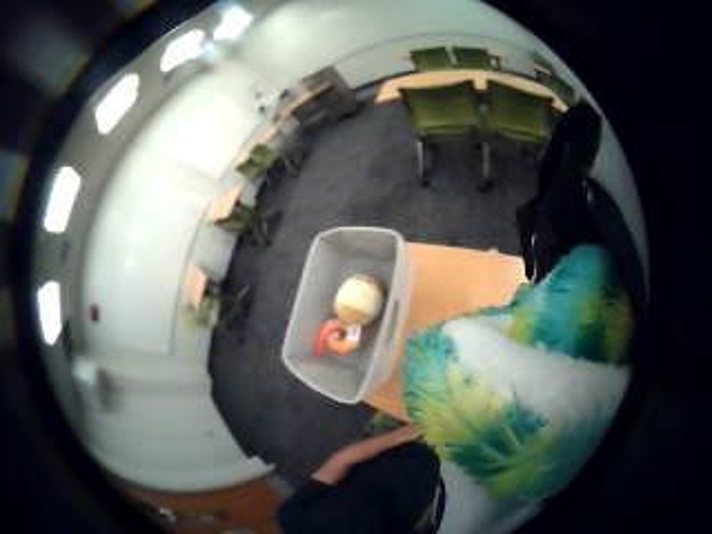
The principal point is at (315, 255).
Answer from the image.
1. depth from camera for the point at column 325, row 203
5.9 ft
2. Which object has the greater depth, the point at column 437, row 201 or the point at column 348, row 190?
the point at column 348, row 190
3. Find the distance between the point at column 328, row 281 and the camera.
1.6 ft
4. What's the camera depth reading for the point at column 374, row 208?
4.7 ft
5. How far is the point at column 256, row 301 from where the picture was taken?
6.2 ft
